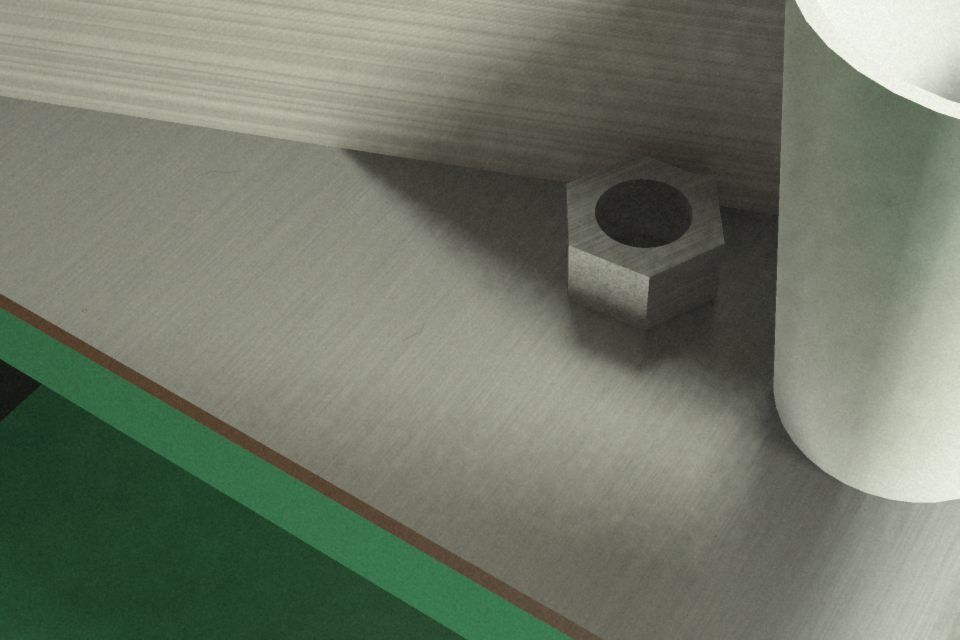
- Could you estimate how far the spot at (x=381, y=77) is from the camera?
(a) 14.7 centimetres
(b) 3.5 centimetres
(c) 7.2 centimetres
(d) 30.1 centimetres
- d
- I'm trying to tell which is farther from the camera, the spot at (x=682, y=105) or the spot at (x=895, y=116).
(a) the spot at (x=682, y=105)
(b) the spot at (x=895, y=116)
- a
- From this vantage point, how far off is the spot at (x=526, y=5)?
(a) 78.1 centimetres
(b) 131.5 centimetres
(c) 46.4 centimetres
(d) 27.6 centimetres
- d
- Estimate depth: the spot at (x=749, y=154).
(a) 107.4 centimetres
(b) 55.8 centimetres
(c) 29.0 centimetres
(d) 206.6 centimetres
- c
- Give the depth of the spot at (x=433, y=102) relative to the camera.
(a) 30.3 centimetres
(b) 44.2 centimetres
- a
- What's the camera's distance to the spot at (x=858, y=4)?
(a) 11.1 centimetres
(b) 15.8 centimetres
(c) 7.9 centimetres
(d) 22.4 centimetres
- d
